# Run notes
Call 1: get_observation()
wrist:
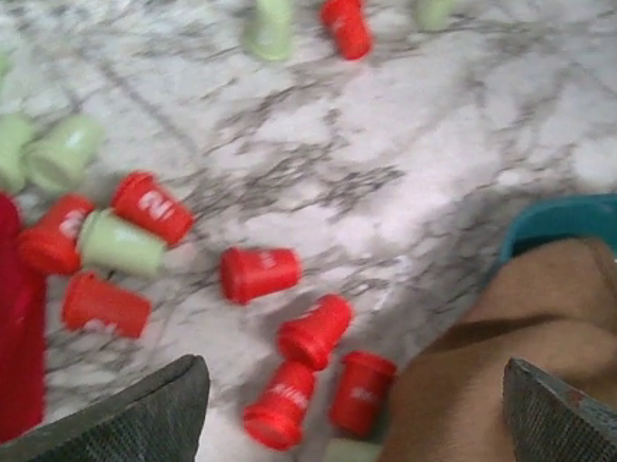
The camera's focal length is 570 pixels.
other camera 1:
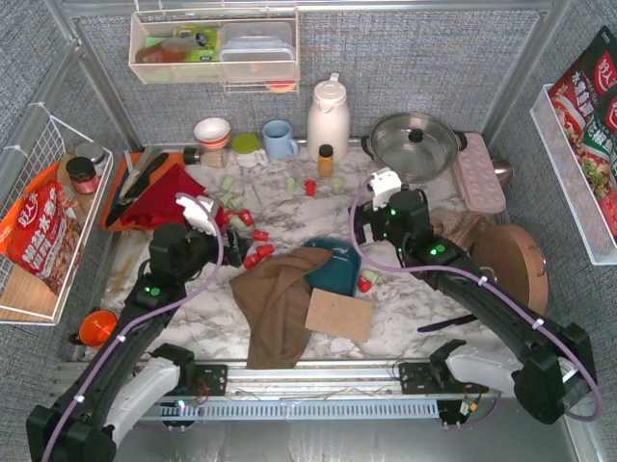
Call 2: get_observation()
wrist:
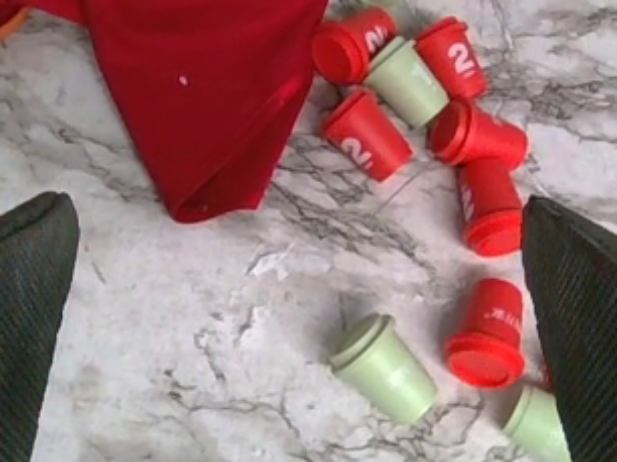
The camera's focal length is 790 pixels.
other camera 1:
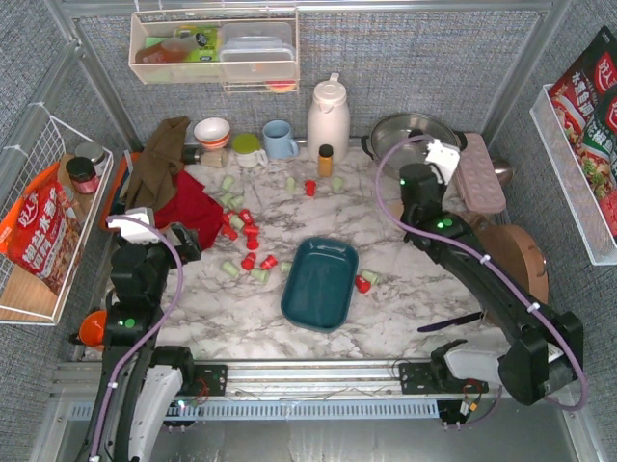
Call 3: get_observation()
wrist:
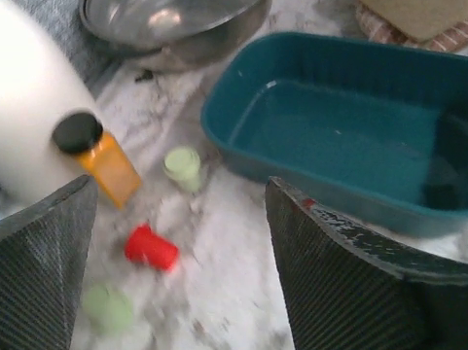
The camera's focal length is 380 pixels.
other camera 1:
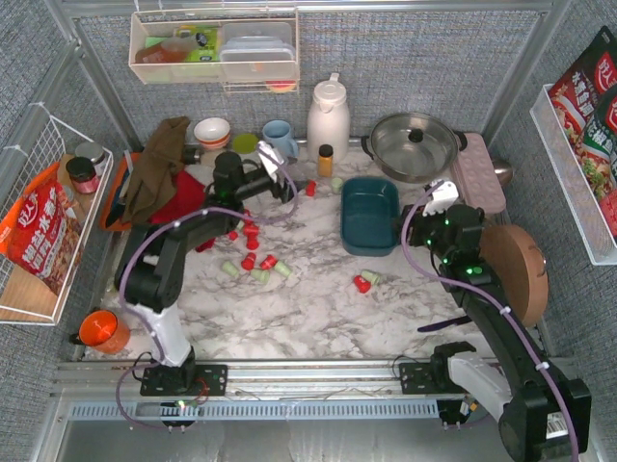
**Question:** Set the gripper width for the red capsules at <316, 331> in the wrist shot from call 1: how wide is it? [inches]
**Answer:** 1.1

